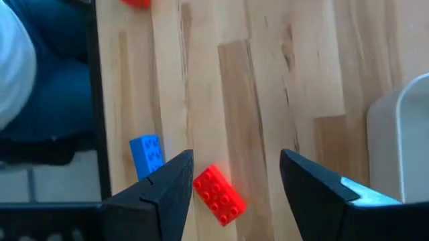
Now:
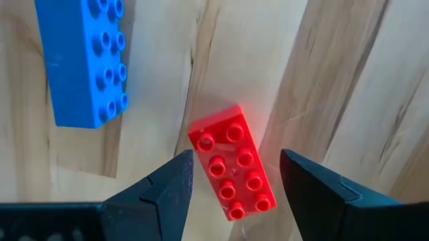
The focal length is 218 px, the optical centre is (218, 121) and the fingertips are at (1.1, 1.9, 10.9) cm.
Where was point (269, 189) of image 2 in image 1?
[234, 201]
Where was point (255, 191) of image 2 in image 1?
[226, 204]
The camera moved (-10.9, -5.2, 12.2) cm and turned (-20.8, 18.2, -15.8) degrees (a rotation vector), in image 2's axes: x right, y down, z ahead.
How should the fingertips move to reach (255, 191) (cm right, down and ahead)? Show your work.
Match in image 1: (226, 204)
Lens distortion: small
Corrected for the turn = (226, 204) rotated by (20.8, -18.2, 15.8) degrees = (145, 113)
Shift in x = 145 − 255 = -110 px
Pixels from centre = 145 − 218 = -73 px
Depth = (focal length × move right − pixels from centre × move ahead) / shift = (218 × (-10.9) − (-73) × 12.2) / (-110) = (-2376.2 − (-890.6)) / (-110) = -1485.6 / (-110) = 13.5 cm
Right of the camera = (x − centre x) × depth / focal length = (255 − 218) × 13.5 / 218 = 2.3 cm
Down from the camera = (y − centre y) × depth / focal length = (191 − 121) × 13.5 / 218 = 4.3 cm
From the fingertips = (right, down, depth) − fingertips = (2.3, 4.3, 13.5) − (1.1, 1.9, 10.9) = (1.2, 2.4, 2.6) cm
Between the fingers? no
